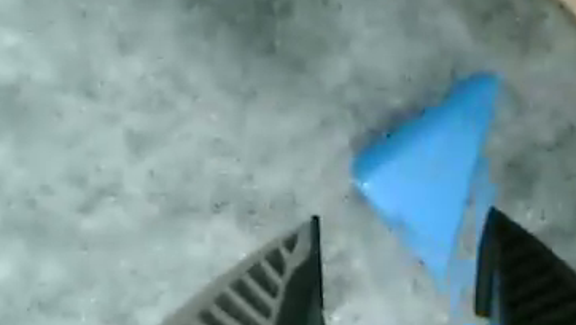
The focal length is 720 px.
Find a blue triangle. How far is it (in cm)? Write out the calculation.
Location: (416, 174)
Opposite edges: (369, 145), (475, 180)
Apparent span = √((475 - 369)² + (180 - 145)²) = 112 px
Actual span ≈ 2.3 cm
Depth = focal length · actual span / apparent span = 720 · 2.3 / 112 = 14.8 cm
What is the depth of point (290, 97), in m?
0.143
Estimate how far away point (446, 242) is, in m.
0.156
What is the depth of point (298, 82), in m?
0.141
